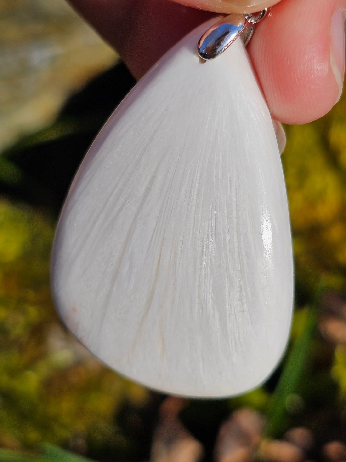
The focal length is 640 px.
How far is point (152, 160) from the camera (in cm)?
8.2
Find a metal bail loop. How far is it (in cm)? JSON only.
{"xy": [228, 33], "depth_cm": 7.8}
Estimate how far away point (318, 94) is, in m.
0.09
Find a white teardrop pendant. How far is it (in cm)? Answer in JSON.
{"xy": [182, 233], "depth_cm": 8.3}
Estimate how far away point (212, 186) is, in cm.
8.1
